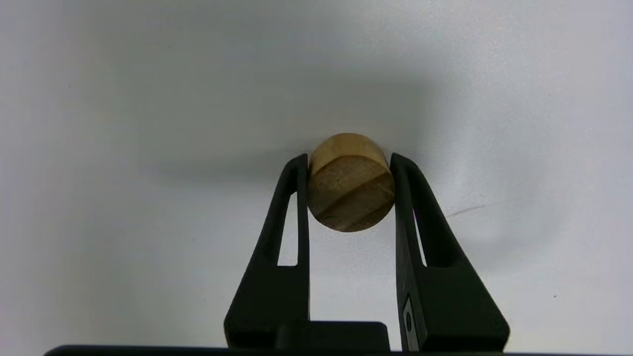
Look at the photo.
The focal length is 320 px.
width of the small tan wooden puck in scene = 0.03 meters
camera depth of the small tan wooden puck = 0.11 meters
